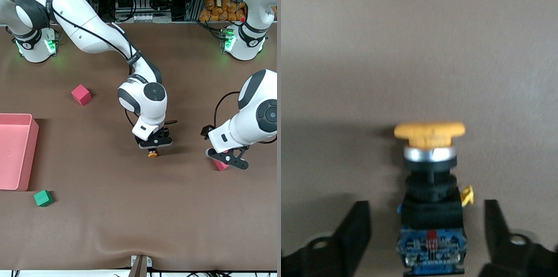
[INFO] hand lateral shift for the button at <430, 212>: 3 millimeters right
